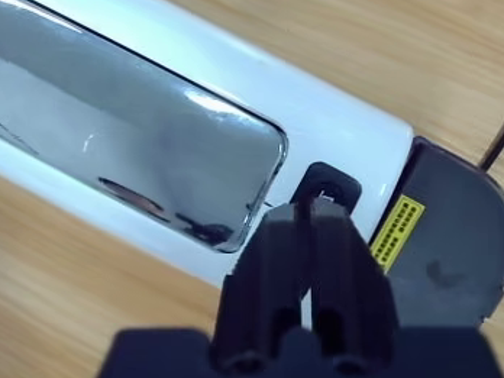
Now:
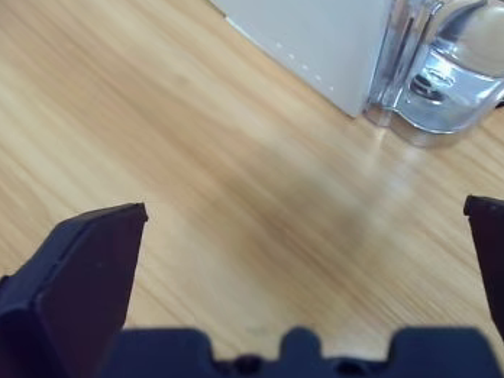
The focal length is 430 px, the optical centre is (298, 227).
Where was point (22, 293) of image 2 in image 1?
on the gripper
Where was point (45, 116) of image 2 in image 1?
[86, 304]
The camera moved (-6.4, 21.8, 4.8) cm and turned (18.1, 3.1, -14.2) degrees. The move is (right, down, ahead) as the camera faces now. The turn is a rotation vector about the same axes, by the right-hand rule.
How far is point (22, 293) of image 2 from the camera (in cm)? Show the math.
In image 1: it moves with the camera, so can't triangulate
Depth by eye ≈ 7.4 cm
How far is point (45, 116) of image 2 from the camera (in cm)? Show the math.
In image 1: (86, 304)
Lens distortion: small
Without the rotation = (86, 304) rotated by (-18.1, -3.1, 14.2) degrees = (2, 393)
Shift in y = 393 − 116 = 277 px
Pixels from centre = 393 − 227 = 166 px
Depth = (focal length × move down − pixels from centre × move ahead) ÷ shift = (430 × 21.8 − 166 × 4.8) ÷ 277 = (9374 − 796.8) ÷ 277 = 8577.2 ÷ 277 = 31.0 cm
